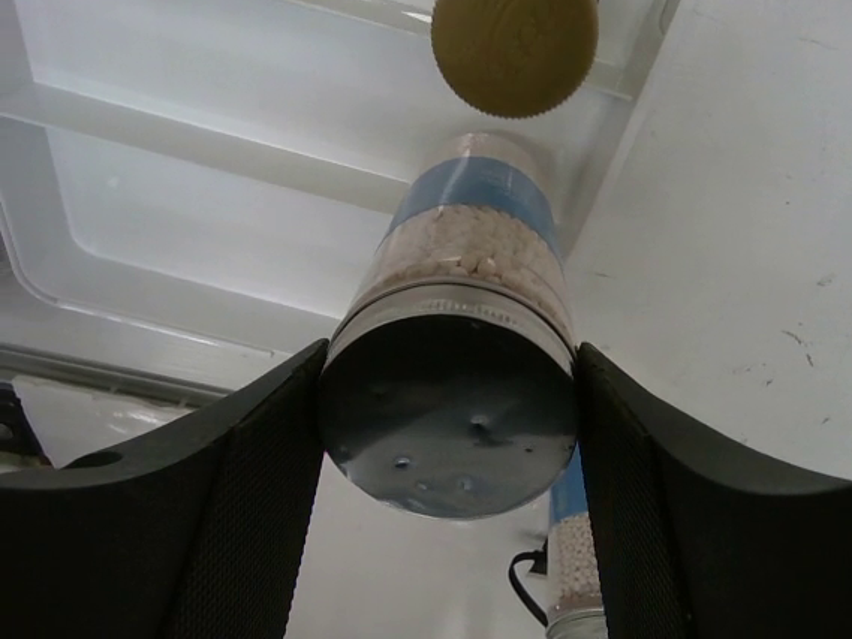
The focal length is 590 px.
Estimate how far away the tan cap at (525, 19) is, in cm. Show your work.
True size ≈ 2.6 cm
Edges: (433, 19), (598, 19)
Size in pixels = 598 − 433 = 165 px
Distance = focal length × true size / size in pixels = 590 × 2.6 / 165 = 9.3 cm
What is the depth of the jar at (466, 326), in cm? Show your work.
True size ≈ 4.9 cm
Edges: (342, 326), (571, 326)
Size in pixels = 571 − 342 = 229 px
Distance = focal length × true size / size in pixels = 590 × 4.9 / 229 = 12.6 cm
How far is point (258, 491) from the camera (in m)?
0.10
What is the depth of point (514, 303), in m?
0.12
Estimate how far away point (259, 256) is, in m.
0.32
